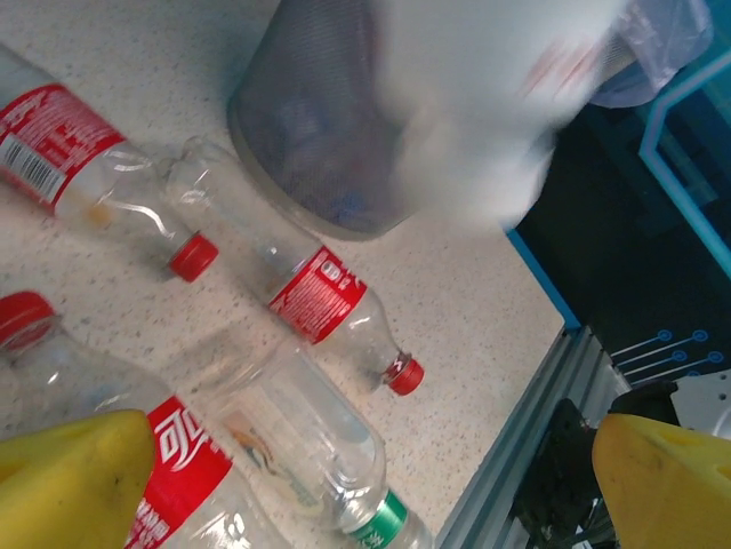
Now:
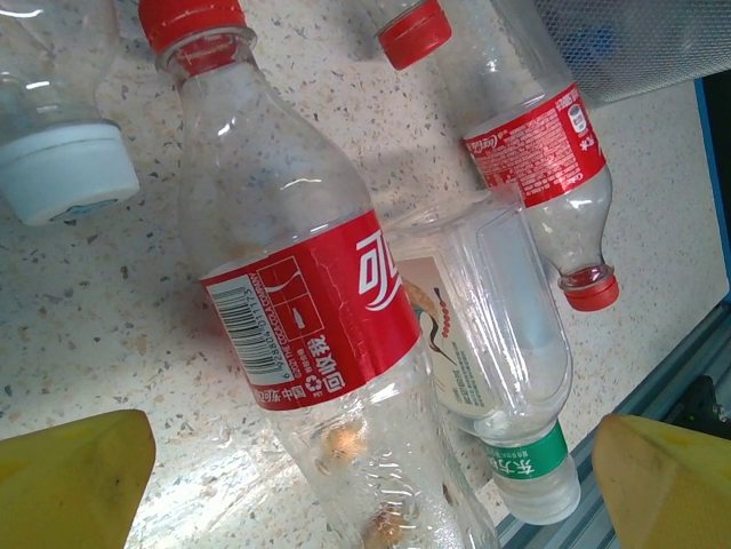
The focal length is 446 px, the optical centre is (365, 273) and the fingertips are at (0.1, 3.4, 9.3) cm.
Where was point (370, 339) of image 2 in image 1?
[180, 490]
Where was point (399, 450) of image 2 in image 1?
out of view
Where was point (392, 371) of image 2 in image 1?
[206, 507]
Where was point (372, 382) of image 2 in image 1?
[188, 521]
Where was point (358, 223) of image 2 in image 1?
[156, 413]
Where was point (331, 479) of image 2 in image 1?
out of view
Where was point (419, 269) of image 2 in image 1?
[236, 419]
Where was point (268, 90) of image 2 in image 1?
[78, 347]
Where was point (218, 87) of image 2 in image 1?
[40, 356]
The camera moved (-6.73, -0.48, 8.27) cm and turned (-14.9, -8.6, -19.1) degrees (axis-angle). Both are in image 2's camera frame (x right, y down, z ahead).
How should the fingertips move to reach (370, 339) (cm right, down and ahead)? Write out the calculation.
Same point in image 1: (180, 490)
Lens distortion: small
Without the rotation = (180, 490) rotated by (14.9, 8.6, 19.1) degrees = (228, 303)
Disparity in x = 228 - 370 = -142 px
Pixels from centre = 228 - 365 = -137 px
Depth = (focal length * move right - pixels from centre * move ahead) / disparity = (446 * (-6.73) - (-137) * 8.27) / (-142) = (-3001.58 - (-1132.99)) / (-142) = -1868.59 / (-142) = 13.2 cm
Right of the camera = (x - centre x) * depth / focal length = (370 - 365) * 13.2 / 446 = 0.1 cm
Down from the camera = (y - centre y) * depth / focal length = (339 - 273) * 13.2 / 446 = 2.0 cm
Offset = (right, down, depth) - fingertips = (0.1, 2.0, 13.2) - (0.1, 3.4, 9.3) = (0.0, -1.4, 3.9) cm
Between the fingers? no
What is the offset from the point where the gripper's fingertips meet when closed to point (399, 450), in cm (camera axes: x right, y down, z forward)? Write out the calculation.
Same point in image 1: out of view, so can't triangulate
Estimated depth ≈ 13.9 cm
Right of the camera = (x - centre x) * depth / focal length = (399 - 365) * 13.9 / 446 = 1.1 cm
Down from the camera = (y - centre y) * depth / focal length = (450 - 273) * 13.9 / 446 = 5.5 cm
Offset = (right, down, depth) - fingertips = (1.1, 5.5, 13.9) - (0.1, 3.4, 9.3) = (1.0, 2.1, 4.6) cm
Between the fingers? no
